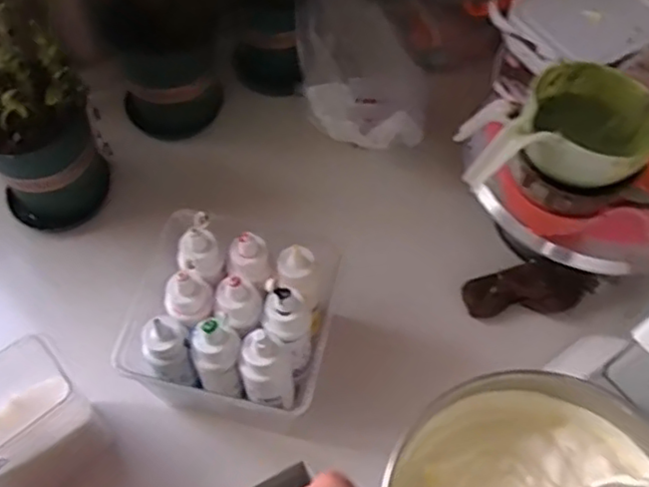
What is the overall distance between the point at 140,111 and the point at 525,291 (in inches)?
22.48

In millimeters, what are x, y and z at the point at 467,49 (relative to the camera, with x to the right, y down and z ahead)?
(192, -264, 948)

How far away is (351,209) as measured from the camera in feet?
3.288

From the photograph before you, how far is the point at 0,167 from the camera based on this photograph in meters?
0.751

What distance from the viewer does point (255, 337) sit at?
613mm

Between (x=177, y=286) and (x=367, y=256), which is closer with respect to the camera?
(x=177, y=286)

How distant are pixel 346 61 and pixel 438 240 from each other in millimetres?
273

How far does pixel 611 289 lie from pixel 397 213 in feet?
1.001

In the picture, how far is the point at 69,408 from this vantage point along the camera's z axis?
59.3 cm

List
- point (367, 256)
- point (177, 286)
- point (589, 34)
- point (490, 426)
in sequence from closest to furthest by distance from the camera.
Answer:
point (490, 426)
point (177, 286)
point (589, 34)
point (367, 256)

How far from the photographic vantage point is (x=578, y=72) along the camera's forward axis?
65.7cm

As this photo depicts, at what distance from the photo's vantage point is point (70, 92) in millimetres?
752

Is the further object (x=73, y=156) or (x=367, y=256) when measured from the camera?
(x=367, y=256)

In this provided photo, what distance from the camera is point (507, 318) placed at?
83.7 cm

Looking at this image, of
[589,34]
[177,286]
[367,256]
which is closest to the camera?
[177,286]

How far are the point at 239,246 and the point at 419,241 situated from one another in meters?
0.365

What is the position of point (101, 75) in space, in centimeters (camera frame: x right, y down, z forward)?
(-34.1, -25.3, 99.1)

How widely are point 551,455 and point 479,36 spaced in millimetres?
579

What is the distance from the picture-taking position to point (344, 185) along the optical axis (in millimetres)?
1003

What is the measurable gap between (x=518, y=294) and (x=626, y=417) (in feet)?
0.997

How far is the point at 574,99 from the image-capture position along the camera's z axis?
0.663 m

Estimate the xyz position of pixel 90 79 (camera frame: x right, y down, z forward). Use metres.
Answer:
(-0.359, -0.249, 0.995)
